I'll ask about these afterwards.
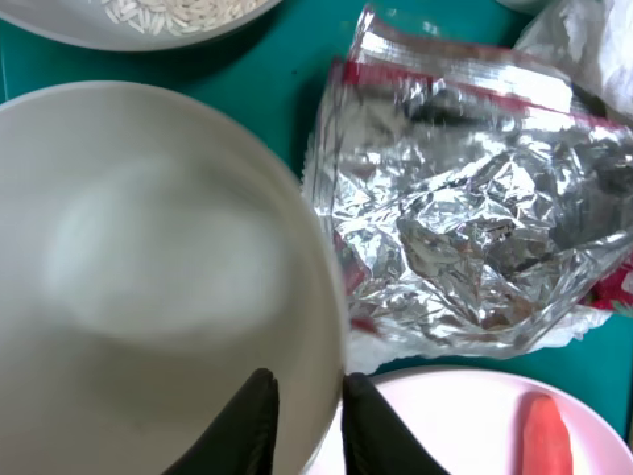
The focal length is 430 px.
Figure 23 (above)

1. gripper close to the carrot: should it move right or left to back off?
left
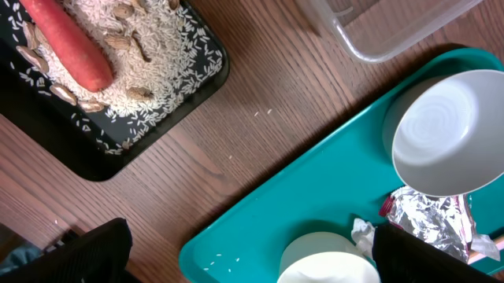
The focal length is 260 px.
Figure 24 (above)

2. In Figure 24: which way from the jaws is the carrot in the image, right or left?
left
